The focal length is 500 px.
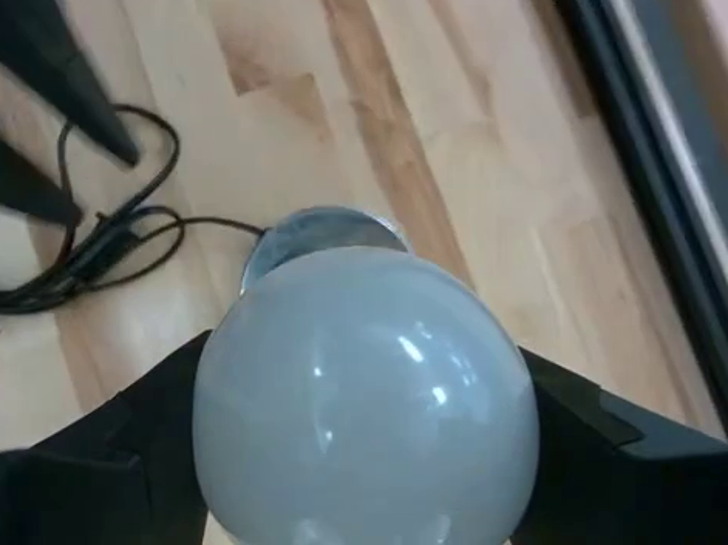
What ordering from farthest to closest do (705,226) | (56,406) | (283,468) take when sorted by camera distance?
(705,226) > (56,406) > (283,468)

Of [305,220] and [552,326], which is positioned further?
[552,326]

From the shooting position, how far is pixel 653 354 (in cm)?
29.9

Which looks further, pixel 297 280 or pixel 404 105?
pixel 404 105

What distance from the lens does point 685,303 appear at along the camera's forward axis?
0.30 m

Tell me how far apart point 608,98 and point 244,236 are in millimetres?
220

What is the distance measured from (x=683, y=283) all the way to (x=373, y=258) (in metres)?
0.27

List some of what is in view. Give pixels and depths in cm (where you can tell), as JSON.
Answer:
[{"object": "black cord", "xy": [5, 255]}, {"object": "lightbulb", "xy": [364, 397], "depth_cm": 6.9}]

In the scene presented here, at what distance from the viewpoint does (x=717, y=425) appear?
299 millimetres

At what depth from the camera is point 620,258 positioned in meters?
0.30

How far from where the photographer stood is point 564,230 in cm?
29.9

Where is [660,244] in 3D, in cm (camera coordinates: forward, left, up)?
(29.8, -16.5, 1.6)

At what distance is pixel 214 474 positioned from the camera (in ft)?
0.24

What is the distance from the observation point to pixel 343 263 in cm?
7.9

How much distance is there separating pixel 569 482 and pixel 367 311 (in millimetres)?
38

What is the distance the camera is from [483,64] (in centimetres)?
30.1

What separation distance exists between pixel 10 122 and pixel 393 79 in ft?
0.74

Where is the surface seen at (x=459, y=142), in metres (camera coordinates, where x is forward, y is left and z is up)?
(0.296, -0.054, 0.075)
